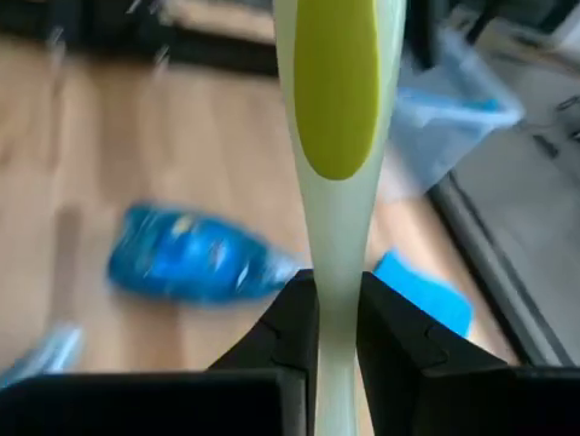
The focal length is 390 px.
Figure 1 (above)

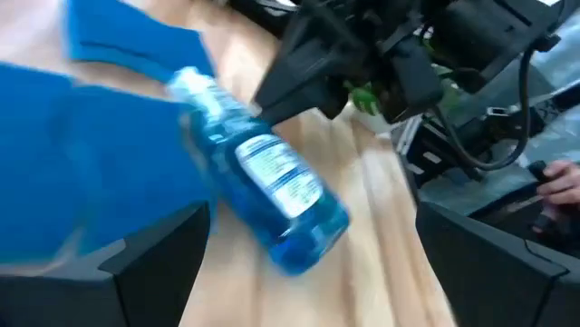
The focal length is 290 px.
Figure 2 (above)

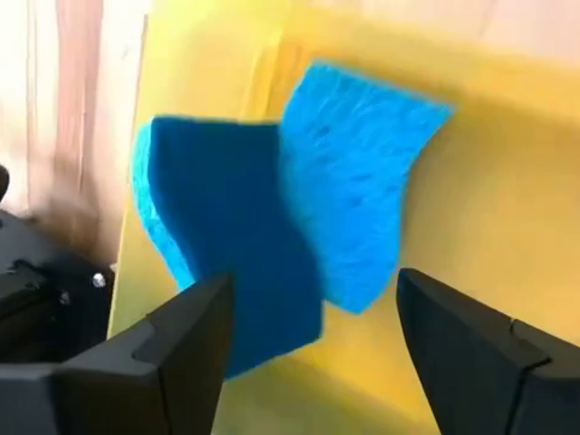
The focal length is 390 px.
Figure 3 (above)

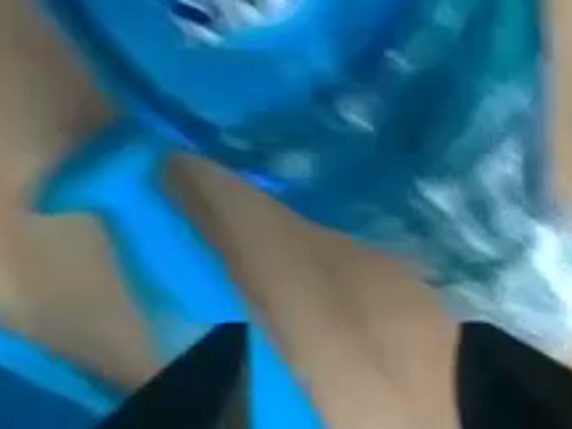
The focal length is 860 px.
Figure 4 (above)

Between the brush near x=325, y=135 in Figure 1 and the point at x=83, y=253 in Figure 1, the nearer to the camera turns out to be the brush near x=325, y=135 in Figure 1.
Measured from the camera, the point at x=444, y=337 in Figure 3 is 8.2 cm away.
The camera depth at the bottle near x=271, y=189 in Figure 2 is 18.8 cm.
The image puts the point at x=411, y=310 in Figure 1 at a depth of 7.9 cm.
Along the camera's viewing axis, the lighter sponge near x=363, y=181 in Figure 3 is 15.4 cm out.
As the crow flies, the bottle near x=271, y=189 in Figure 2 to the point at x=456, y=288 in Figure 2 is 12.1 cm.
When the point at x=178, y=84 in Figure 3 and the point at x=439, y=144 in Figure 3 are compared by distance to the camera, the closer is the point at x=439, y=144 in Figure 3.
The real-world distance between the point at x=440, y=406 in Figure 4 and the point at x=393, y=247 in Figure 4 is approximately 7.1 cm.
